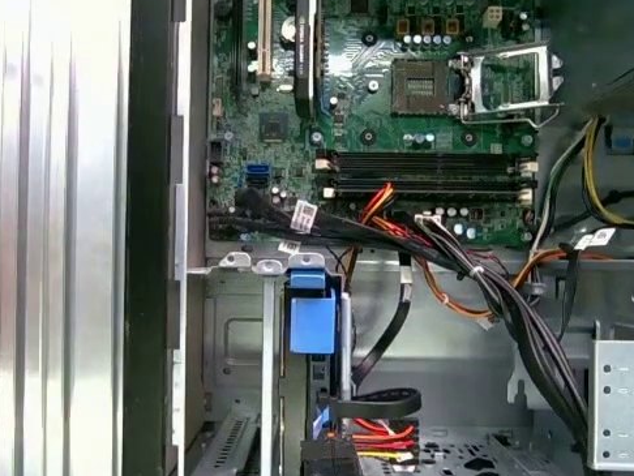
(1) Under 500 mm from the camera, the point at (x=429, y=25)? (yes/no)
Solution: yes
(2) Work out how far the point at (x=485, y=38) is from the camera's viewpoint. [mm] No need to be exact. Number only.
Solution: 394
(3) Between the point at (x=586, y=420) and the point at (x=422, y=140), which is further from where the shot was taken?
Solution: point at (x=422, y=140)
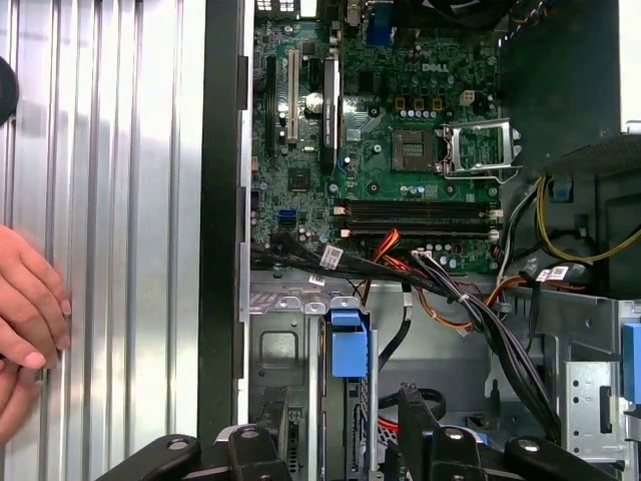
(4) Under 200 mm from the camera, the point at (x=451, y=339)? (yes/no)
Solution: no
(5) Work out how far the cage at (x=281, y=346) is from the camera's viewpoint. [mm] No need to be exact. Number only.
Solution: 383
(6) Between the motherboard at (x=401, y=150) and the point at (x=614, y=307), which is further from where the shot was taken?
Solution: motherboard at (x=401, y=150)
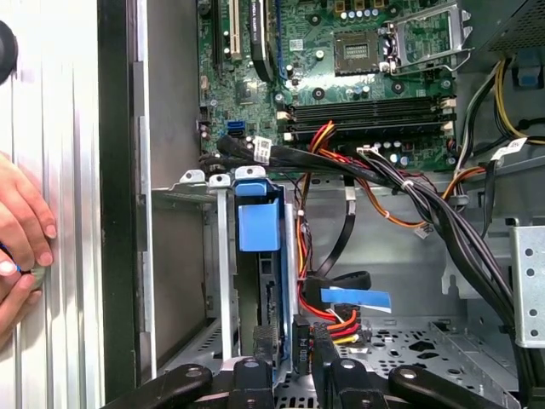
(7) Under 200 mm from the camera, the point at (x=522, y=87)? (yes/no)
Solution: no
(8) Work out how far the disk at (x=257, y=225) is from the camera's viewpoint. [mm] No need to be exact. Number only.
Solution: 190
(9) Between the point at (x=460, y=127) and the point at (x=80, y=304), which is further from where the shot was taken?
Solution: point at (x=80, y=304)
